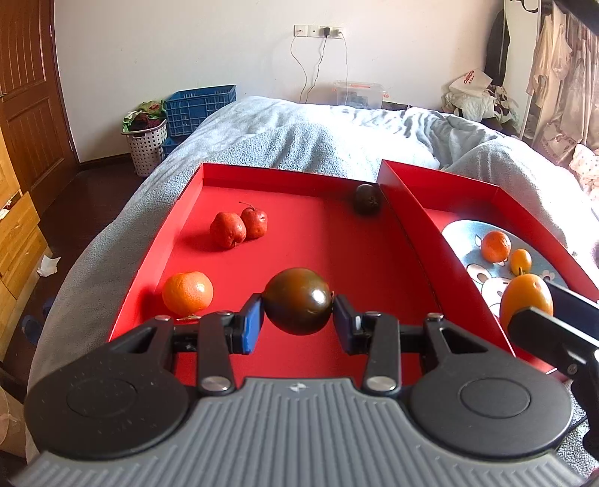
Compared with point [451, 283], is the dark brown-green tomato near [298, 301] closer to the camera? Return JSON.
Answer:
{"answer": true}
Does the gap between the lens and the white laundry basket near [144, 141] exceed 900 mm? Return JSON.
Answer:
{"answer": true}
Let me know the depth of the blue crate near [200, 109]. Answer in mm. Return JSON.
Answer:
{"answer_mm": 1557}
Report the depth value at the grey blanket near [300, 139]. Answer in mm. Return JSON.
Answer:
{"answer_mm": 432}
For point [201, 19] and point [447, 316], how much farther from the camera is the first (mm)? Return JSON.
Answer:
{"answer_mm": 1196}
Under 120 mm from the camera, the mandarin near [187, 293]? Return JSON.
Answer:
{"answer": false}
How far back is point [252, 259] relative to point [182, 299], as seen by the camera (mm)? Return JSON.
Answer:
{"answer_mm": 82}
